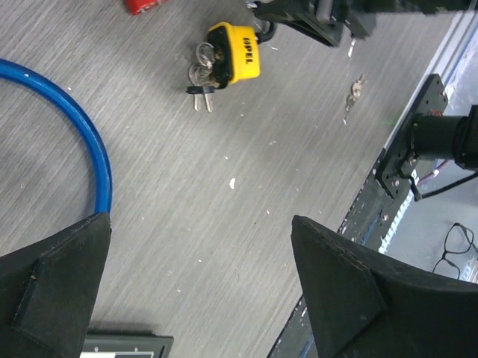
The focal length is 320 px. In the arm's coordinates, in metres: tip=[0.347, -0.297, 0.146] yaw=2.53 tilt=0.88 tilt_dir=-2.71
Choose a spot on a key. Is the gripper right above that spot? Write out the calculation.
Key: at (195, 89)
Going straight down, the gripper lands at: (115, 182)
Gap right in the image ≈ 0.058 m
Gap up in the image ≈ 0.074 m
Image right, in the arm's axes = (cos(yaw), sin(yaw)) = (cos(2.53), sin(2.53)) = (-0.819, 0.574)
Image up, in the arm's axes = (-sin(yaw), cos(yaw)) = (-0.574, -0.819)
Move = gap right × image right + gap up × image up = 0.058 × (-0.819, 0.574) + 0.074 × (-0.574, -0.819) = (-0.090, -0.027) m
Target = tip + move = (0.347, -0.297) + (-0.090, -0.027) = (0.257, -0.324) m
Length of the move = √((-0.090)² + (-0.027)²) = 0.094 m
Lined up (within 0.02 m)? 0.094 ≥ 0.02, so no
